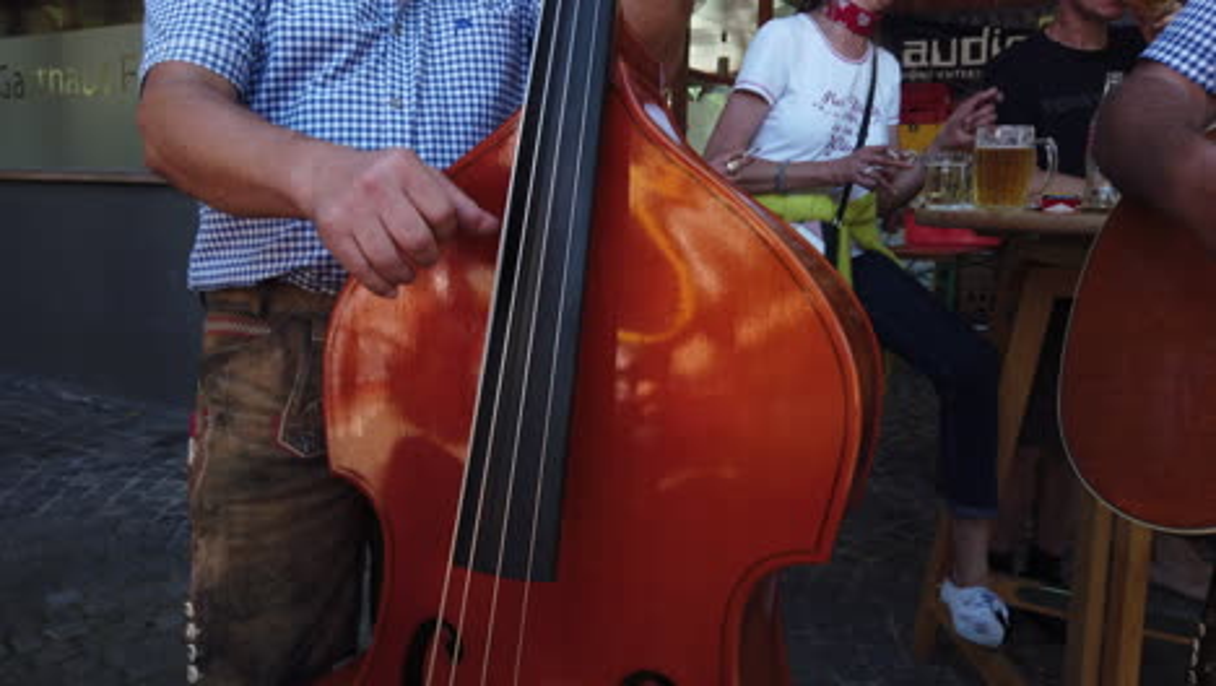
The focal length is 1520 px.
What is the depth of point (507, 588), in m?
2.25
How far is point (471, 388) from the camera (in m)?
2.25
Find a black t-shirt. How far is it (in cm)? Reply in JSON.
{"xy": [1058, 87], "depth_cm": 432.9}
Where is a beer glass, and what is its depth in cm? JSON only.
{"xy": [1009, 165], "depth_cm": 342.5}
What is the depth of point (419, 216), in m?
1.96
